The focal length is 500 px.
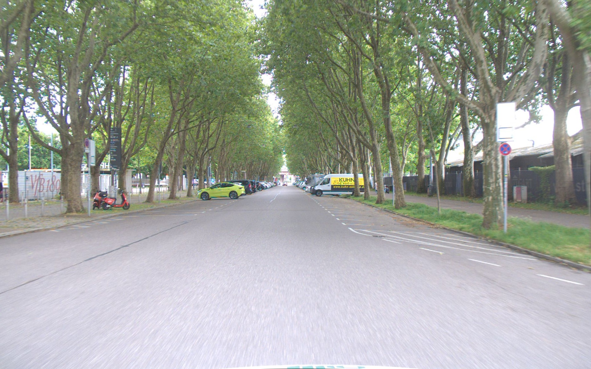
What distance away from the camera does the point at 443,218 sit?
78.2ft

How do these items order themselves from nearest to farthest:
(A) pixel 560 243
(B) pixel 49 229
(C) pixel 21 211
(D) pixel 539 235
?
(A) pixel 560 243, (D) pixel 539 235, (B) pixel 49 229, (C) pixel 21 211

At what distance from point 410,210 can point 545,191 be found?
813cm

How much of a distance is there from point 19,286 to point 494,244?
1222cm

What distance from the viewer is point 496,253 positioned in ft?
40.0

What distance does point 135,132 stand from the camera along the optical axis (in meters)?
52.3

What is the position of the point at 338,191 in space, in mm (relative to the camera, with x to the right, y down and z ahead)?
(4506, 1114, 58311)

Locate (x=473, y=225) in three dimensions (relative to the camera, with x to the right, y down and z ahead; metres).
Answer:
(6.88, 1.67, 19.78)

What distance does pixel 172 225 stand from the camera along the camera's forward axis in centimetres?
1889

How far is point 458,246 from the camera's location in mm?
13673

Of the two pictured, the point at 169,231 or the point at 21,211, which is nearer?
the point at 169,231

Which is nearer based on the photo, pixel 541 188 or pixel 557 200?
pixel 557 200

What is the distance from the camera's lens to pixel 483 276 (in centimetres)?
879

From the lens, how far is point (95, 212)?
1118 inches

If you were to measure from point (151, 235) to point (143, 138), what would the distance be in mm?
46758

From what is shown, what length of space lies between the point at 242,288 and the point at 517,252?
8251mm

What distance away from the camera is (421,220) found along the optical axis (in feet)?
80.1

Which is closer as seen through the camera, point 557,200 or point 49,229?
point 49,229

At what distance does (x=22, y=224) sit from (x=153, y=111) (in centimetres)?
3901

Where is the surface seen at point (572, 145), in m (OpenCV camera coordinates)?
(20.11, -2.50, 36.67)

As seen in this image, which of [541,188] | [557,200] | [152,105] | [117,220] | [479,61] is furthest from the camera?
[152,105]

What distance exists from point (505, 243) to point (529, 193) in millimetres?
17785

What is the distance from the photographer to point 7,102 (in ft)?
100
